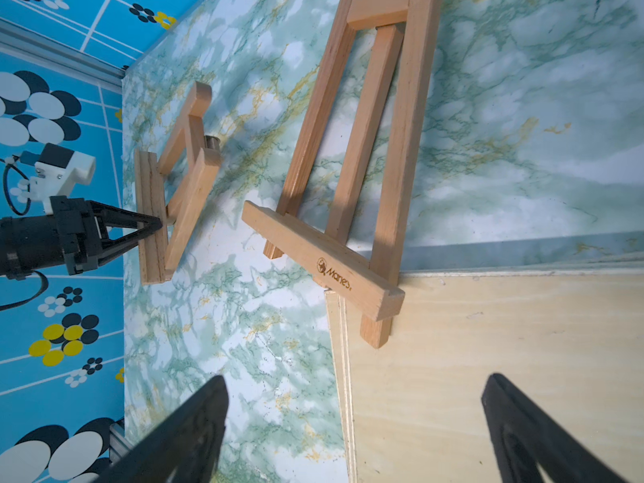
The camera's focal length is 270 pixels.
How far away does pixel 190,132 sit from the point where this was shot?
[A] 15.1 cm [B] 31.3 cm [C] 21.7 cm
[B]
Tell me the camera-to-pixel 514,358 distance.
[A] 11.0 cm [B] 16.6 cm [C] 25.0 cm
[B]
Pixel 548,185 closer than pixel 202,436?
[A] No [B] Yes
[A]
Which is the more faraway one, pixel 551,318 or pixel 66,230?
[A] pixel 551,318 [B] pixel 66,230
[B]
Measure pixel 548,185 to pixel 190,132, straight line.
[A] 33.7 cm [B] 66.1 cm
[A]
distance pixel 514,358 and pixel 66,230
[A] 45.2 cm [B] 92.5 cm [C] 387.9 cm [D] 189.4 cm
[A]
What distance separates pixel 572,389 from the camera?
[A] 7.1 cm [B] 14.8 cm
[B]
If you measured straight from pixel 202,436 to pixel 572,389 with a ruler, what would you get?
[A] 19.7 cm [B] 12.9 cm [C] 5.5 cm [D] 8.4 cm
[A]
